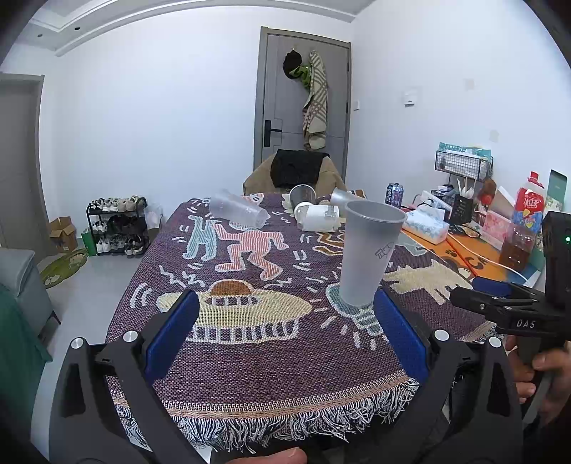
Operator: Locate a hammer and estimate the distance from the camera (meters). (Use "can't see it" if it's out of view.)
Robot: can't see it
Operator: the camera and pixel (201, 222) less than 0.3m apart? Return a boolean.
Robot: false
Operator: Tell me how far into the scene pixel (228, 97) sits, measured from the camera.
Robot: 1.59m
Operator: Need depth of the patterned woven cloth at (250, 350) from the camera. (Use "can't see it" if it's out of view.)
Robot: 0.23m
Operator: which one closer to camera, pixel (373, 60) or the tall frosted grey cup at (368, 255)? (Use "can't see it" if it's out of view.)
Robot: the tall frosted grey cup at (368, 255)
